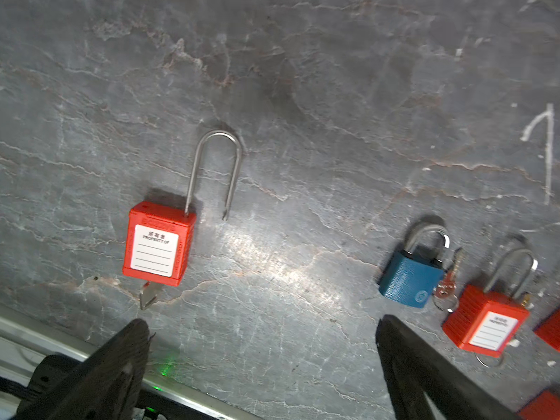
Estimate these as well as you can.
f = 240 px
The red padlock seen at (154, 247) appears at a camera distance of 6 in.
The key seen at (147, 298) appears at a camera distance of 7 in.
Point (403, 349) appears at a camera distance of 3 in.
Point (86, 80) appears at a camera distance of 5 in.
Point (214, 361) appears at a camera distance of 8 in.
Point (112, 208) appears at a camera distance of 6 in.
